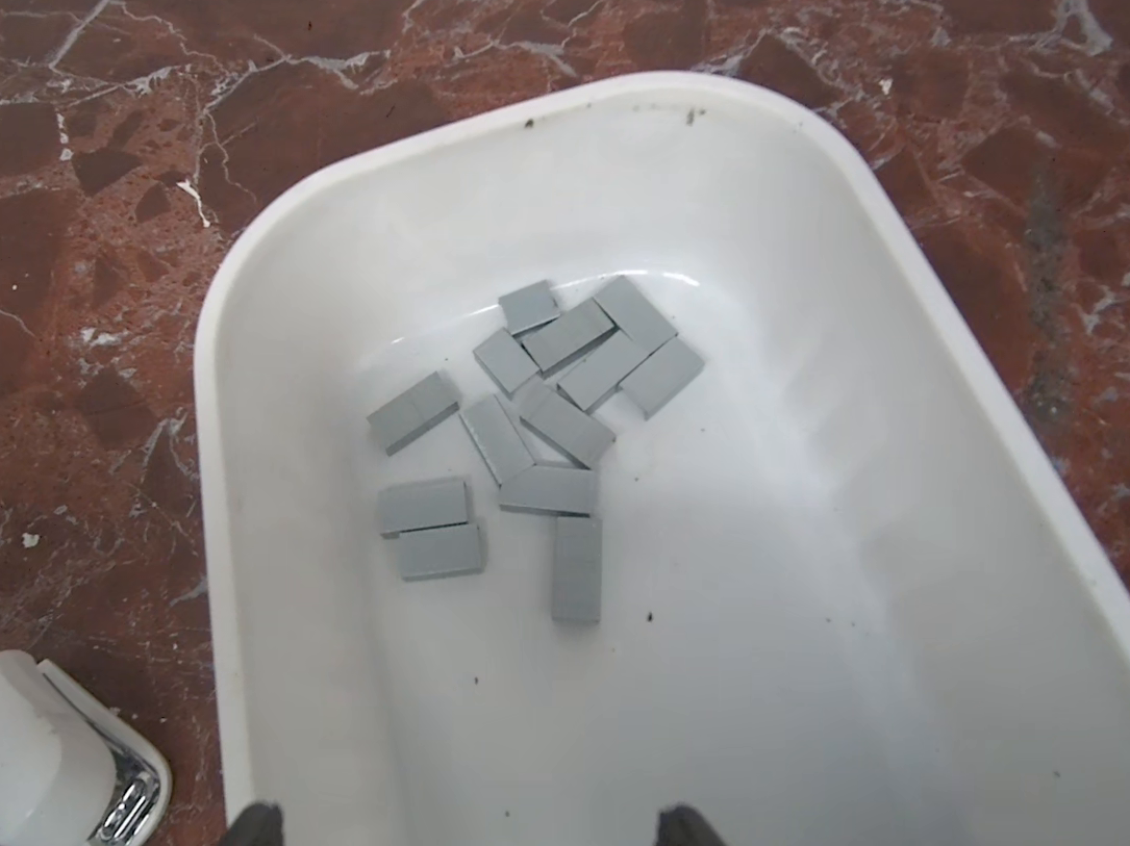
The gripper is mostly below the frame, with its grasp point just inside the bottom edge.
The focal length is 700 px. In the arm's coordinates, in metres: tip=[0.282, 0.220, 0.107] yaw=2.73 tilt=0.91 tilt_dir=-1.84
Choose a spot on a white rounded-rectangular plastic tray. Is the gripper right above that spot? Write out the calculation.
White rounded-rectangular plastic tray: pixel (871, 663)
Where the gripper would land: (521, 810)
Offset right in the image ≈ 0.090 m
Offset up in the image ≈ 0.031 m
Image right, in the arm's axes = (cos(yaw), sin(yaw)) = (cos(2.73), sin(2.73)) = (-0.916, 0.400)
Image up, in the arm's axes = (-sin(yaw), cos(yaw)) = (-0.400, -0.916)
Move = offset right × image right + offset up × image up = 0.090 × (-0.916, 0.400) + 0.031 × (-0.400, -0.916) = (-0.095, 0.008) m
Target = tip + move = (0.282, 0.220) + (-0.095, 0.008) = (0.187, 0.228) m
Length of the move = √((-0.095)² + 0.008²) = 0.095 m
Lined up (within 0.02 m)? 0.095 ≥ 0.02, so no
